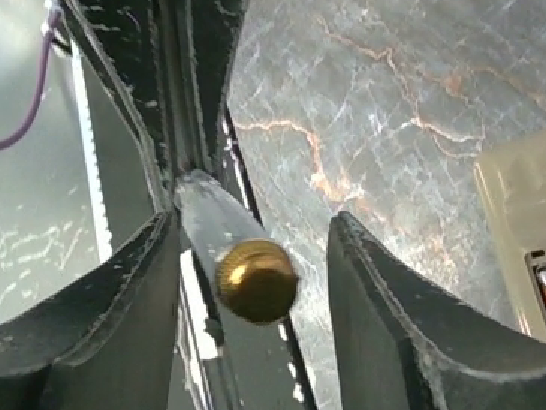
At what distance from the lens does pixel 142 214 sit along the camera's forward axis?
0.444 metres

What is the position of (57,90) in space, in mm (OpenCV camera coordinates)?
(-183, -98, 540)

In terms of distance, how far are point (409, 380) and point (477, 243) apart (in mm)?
264

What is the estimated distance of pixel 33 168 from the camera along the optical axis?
531 mm

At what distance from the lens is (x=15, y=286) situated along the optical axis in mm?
505

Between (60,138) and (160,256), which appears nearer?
(160,256)

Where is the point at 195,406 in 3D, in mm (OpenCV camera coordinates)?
(-45, 116, 385)

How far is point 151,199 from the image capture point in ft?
1.443

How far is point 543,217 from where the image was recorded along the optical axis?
28.1 centimetres

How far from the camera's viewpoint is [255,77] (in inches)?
16.63

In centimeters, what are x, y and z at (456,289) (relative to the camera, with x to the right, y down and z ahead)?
(8.9, 4.0, 31.8)

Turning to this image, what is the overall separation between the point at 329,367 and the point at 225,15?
23.6 centimetres

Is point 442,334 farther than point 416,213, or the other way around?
point 416,213

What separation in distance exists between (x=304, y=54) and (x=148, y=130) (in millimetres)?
251

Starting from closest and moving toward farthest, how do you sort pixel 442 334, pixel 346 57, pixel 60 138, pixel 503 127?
pixel 442 334, pixel 503 127, pixel 346 57, pixel 60 138

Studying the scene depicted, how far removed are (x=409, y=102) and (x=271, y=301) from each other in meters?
0.265

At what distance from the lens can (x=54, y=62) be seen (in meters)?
0.551

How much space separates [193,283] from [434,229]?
157 millimetres

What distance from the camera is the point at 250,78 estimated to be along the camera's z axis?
42.5 centimetres

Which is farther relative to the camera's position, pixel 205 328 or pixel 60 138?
pixel 60 138

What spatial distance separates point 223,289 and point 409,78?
27.4 cm

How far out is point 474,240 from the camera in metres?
0.319

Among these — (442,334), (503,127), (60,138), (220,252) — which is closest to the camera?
(442,334)
